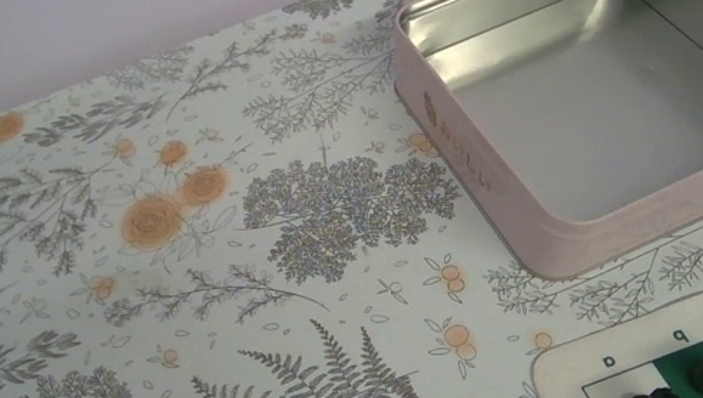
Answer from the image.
Is the point at (431, 367) in front of the point at (272, 43), as seen from the camera?
Yep
Is the gap between the camera and the point at (259, 50) smaller than 100 cm?
Yep
What's the z-distance of the point at (669, 195) from the camera?
31.5 cm
I need the actual distance from the point at (669, 195) to the point at (192, 62), not the on-screen one.
32.4 cm
Estimate the camera's range to the point at (192, 62).
46.2 cm
What's the range from the camera to the point at (645, 162)?
38.6 cm
Compute the depth of the point at (89, 340) in camera coordinates.
33.9 cm
